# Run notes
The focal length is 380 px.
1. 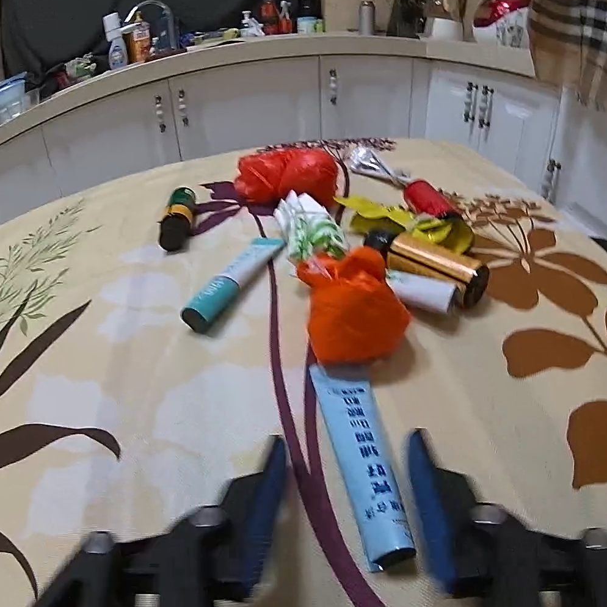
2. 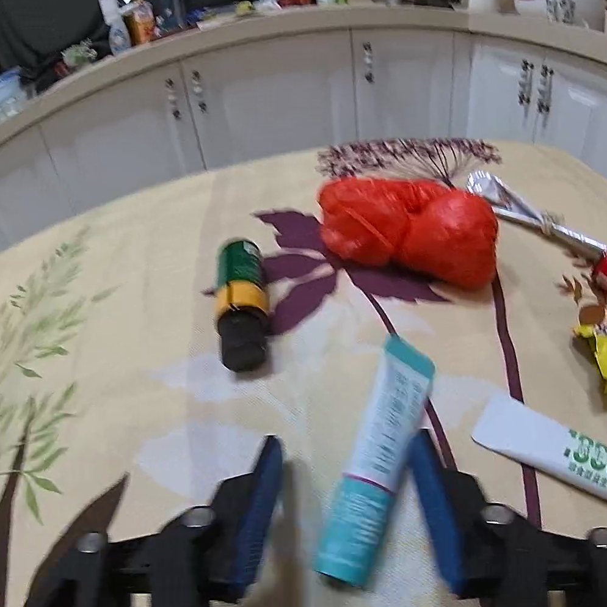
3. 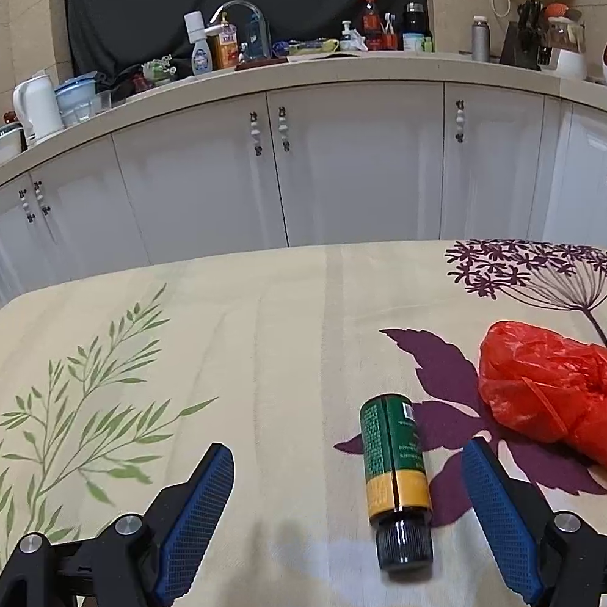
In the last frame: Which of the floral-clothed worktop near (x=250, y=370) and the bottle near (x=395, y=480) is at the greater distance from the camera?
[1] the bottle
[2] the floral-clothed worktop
[2]
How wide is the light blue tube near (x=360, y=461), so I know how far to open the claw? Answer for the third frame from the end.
0.7 inches
